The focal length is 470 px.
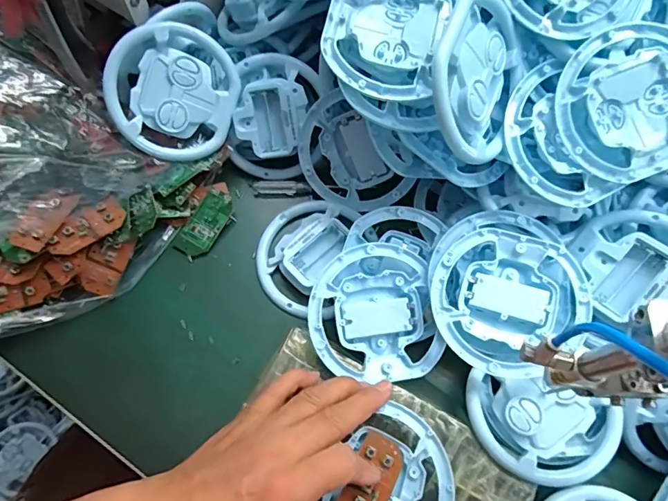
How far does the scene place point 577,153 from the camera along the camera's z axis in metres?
0.320

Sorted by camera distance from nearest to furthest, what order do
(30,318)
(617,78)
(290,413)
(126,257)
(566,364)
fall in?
(566,364), (290,413), (617,78), (30,318), (126,257)

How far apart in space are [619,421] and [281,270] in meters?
0.272

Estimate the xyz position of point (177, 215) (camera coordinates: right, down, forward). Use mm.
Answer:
(-135, -30, 403)

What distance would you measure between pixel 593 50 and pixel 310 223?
238mm

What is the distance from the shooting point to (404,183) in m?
0.403

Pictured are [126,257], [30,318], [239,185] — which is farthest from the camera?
[239,185]

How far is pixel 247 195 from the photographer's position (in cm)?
42.4

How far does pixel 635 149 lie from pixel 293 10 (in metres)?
0.275

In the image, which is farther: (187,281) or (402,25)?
(187,281)

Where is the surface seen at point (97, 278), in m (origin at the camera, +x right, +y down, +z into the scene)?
(-0.189, 0.022, 0.374)

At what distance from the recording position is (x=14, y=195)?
0.289m

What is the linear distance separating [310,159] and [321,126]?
0.030m

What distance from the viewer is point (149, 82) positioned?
374mm

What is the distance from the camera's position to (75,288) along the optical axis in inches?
14.77

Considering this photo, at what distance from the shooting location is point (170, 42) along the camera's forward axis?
381 millimetres

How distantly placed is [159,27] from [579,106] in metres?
0.314

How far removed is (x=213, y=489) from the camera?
255mm

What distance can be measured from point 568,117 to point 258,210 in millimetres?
256

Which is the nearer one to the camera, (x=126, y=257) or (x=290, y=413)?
(x=290, y=413)

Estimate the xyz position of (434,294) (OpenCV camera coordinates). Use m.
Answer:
(0.072, 0.032, 0.337)

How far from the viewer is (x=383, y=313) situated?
1.161ft

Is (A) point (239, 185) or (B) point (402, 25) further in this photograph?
(A) point (239, 185)
